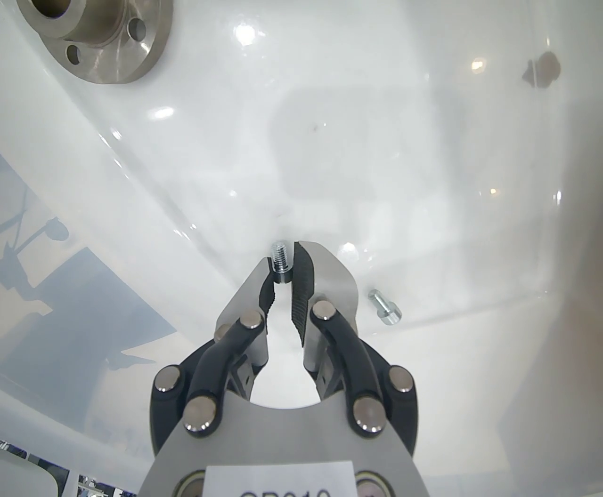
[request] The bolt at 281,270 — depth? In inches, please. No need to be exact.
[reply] Depth: 5 inches.
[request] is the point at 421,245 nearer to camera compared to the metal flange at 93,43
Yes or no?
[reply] no
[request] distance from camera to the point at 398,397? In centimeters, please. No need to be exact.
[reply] I'd say 6 centimeters.
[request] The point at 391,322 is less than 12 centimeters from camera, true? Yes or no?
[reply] no
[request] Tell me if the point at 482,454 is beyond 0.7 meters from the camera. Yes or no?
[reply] no
